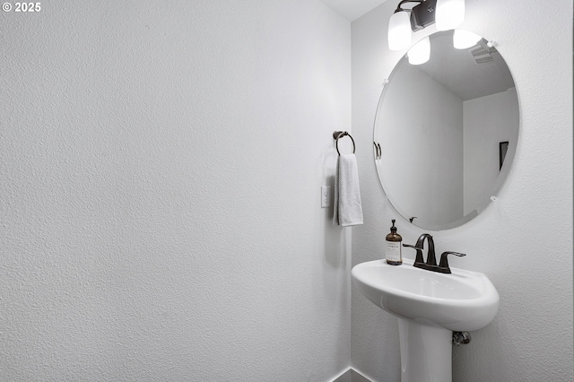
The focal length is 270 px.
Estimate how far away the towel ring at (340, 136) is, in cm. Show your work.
Edges: (339, 130), (339, 155)
Physical span ≈ 14.5 cm
Apparent span = 155 - 130 = 25 px
Distance = focal length * physical span / apparent span = 270 * 14.5 / 25 = 156.6 cm
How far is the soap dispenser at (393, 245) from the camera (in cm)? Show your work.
Edges: (393, 219), (394, 265)
Physical span ≈ 23.4 cm
Apparent span = sqrt((394 - 393)^2 + (265 - 219)^2) = 46 px
Distance = focal length * physical span / apparent span = 270 * 23.4 / 46 = 137.3 cm
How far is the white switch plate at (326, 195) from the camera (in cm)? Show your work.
Edges: (326, 185), (326, 208)
Physical span ≈ 13.0 cm
Apparent span = 208 - 185 = 23 px
Distance = focal length * physical span / apparent span = 270 * 13.0 / 23 = 152.6 cm
